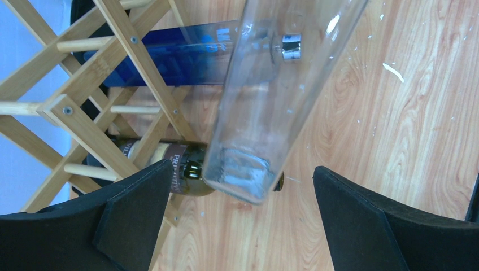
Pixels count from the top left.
Q: Pick right or left: which way should the wine rack at pixel (59, 109) move to be centred horizontally in this photo?
(1) right
(2) left
A: 1
Q: Image-space vertical direction needed to move the blue bottle at pixel (190, 50) onto the wine rack at pixel (59, 109): up or down?
(1) up
(2) down
A: 2
Q: If the wine rack at pixel (59, 109) stays put, which way does the blue bottle at pixel (190, 50) go to reach it, right or left?
(1) right
(2) left
A: 2
